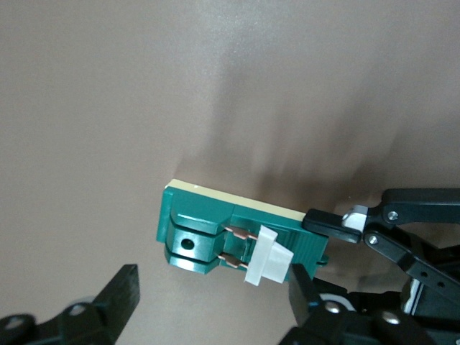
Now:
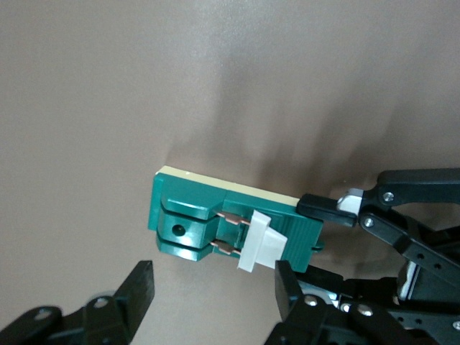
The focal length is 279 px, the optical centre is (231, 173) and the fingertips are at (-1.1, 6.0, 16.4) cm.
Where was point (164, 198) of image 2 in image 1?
[173, 212]
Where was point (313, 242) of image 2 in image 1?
[318, 257]
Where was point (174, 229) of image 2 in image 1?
[183, 243]
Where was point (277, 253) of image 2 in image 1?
[283, 267]
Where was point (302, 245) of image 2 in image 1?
[307, 259]
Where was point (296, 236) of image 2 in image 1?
[301, 250]
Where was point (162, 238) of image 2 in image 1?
[170, 251]
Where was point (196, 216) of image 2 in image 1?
[205, 231]
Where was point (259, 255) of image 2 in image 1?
[266, 270]
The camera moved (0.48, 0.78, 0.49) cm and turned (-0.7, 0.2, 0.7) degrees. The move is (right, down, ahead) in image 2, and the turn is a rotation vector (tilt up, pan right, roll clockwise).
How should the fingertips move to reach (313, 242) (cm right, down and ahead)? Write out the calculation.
Same point in image 1: (318, 257)
Lens distortion: small
With the camera's turn undone = (318, 257) rotated by (0.7, -0.2, -0.7) degrees = (318, 252)
Parallax in y = 252 − 242 = 10 px
Pixels from centre = 252 − 173 = 79 px
Depth = (focal length × move down − pixels from centre × move ahead) ÷ parallax = (279 × 0.78 − 79 × 0.49) ÷ 10 = (217.62 − 38.71) ÷ 10 = 178.91 ÷ 10 = 17.9 cm
Right of the camera = (x − centre x) × depth ÷ focal length = (313 − 231) × 17.9 ÷ 279 = 5.3 cm
Down from the camera = (y − centre y) × depth ÷ focal length = (242 − 173) × 17.9 ÷ 279 = 4.4 cm
Offset = (right, down, depth) − fingertips = (5.3, 4.4, 17.9) − (-1.1, 6.0, 16.4) = (6.4, -1.6, 1.5) cm
If I closed now, would that point be between the fingertips? no
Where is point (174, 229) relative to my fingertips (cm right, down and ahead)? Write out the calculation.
Same point in image 1: (183, 243)
Lens distortion: small
With the camera's turn undone = (183, 243) rotated by (0.7, -0.2, -0.7) degrees = (183, 240)
Parallax in y = 240 − 229 = 11 px
Pixels from centre = 240 − 173 = 67 px
Depth = (focal length × move down − pixels from centre × move ahead) ÷ parallax = (279 × 0.78 − 67 × 0.49) ÷ 11 = (217.62 − 32.83) ÷ 11 = 184.79 ÷ 11 = 16.8 cm
Right of the camera = (x − centre x) × depth ÷ focal length = (174 − 231) × 16.8 ÷ 279 = -3.4 cm
Down from the camera = (y − centre y) × depth ÷ focal length = (229 − 173) × 16.8 ÷ 279 = 3.4 cm
Offset = (right, down, depth) − fingertips = (-3.4, 3.4, 16.8) − (-1.1, 6.0, 16.4) = (-2.3, -2.6, 0.4) cm
If I closed now, would that point be between the fingertips? no
